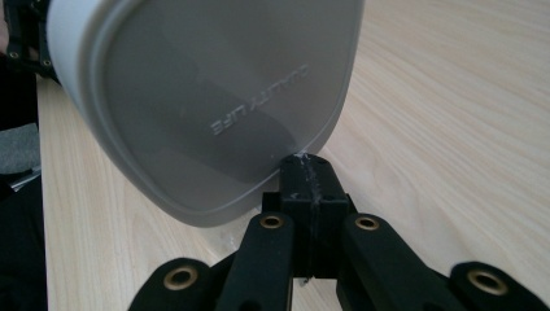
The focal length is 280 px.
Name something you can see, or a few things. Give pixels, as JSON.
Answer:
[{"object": "lid", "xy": [214, 97]}]

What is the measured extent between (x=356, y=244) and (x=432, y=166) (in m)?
0.19

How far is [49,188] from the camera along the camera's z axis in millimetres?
249

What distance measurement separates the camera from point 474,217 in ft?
0.62

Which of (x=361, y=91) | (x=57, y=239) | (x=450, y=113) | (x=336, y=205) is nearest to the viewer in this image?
(x=336, y=205)

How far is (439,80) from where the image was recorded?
275 millimetres

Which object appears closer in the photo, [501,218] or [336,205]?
[336,205]

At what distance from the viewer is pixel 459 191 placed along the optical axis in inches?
7.93

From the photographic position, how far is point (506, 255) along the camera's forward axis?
0.17 metres

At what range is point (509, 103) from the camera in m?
0.25

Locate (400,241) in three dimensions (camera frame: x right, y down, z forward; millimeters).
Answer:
(28, 19, 63)

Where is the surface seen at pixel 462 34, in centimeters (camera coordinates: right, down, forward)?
(21.3, -13.8, 31.7)

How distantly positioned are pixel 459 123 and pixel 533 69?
0.11 metres

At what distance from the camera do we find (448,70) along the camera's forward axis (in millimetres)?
283

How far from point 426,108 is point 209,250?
221mm

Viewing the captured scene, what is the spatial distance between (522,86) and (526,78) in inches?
0.52

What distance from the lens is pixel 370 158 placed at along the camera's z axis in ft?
0.75

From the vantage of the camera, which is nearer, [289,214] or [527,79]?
[289,214]
